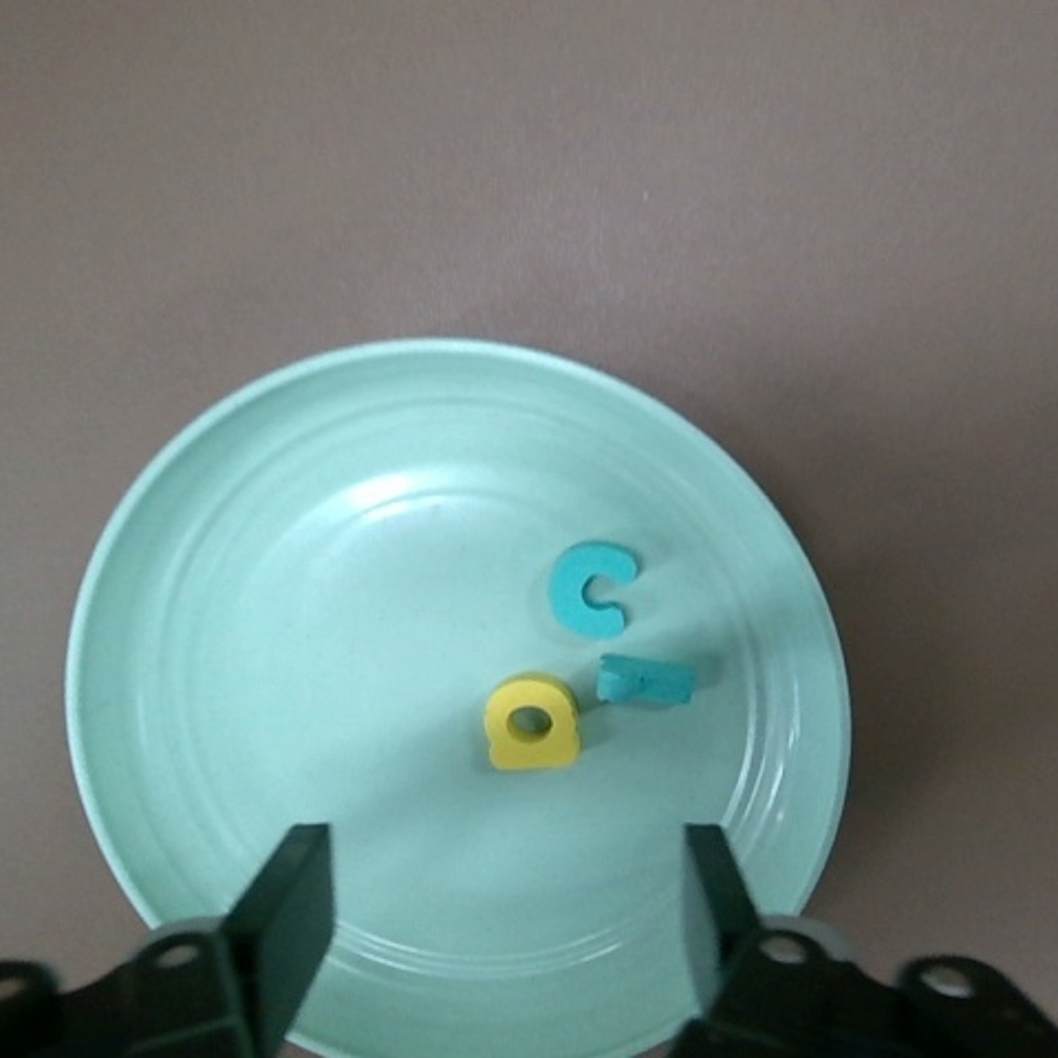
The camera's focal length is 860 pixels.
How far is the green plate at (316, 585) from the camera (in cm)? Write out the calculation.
True size ≈ 19.3 cm
Edges: (69, 698), (845, 698)
Size in pixels = 845 - 69 = 776 px
Depth = focal length × true size / size in pixels = 860 × 19.3 / 776 = 21.4 cm
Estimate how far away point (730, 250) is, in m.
0.211
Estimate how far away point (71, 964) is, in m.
0.262
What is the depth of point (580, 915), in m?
0.237
